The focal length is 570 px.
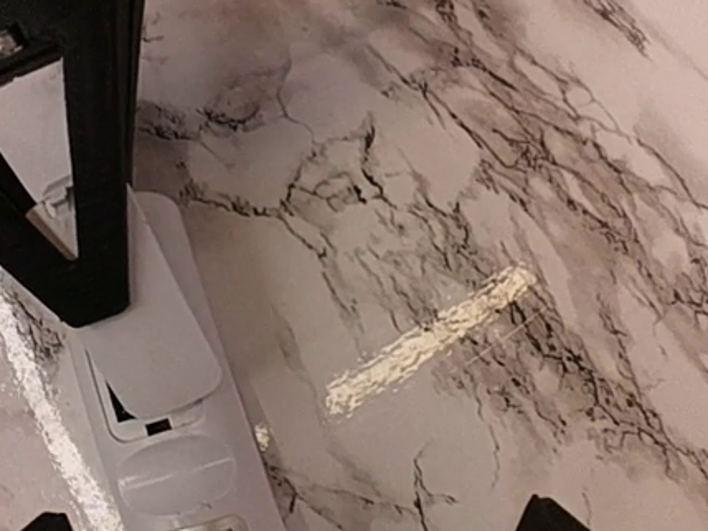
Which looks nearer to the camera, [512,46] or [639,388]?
[639,388]

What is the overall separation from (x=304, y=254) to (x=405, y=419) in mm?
61

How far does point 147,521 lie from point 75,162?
3.85 inches

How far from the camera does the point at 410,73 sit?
0.666 feet

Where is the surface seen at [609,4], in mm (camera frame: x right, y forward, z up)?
(120, 225, 117)

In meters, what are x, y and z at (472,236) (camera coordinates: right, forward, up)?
(0.040, 0.189, 0.010)

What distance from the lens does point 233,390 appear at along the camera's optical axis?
0.519 ft

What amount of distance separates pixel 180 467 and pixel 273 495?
0.109ft

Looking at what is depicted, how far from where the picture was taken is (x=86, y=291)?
0.372ft

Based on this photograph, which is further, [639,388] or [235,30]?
[235,30]

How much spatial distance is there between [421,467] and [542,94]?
14.3 cm

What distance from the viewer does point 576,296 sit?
0.613 feet

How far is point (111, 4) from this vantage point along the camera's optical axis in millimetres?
83

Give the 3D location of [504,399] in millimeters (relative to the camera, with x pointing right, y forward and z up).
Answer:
(49, 176, -43)

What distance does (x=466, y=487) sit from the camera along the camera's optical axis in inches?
6.59

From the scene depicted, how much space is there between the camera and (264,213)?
0.184 meters

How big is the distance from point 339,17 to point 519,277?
0.119 meters

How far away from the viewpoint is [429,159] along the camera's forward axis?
19.4cm

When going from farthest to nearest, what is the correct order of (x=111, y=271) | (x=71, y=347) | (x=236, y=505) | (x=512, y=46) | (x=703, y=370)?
1. (x=512, y=46)
2. (x=703, y=370)
3. (x=71, y=347)
4. (x=236, y=505)
5. (x=111, y=271)

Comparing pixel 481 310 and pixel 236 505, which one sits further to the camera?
pixel 481 310

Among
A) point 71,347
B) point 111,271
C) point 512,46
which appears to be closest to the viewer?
point 111,271

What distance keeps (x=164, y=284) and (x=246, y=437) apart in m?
0.052

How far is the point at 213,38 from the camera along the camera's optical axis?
20.0cm
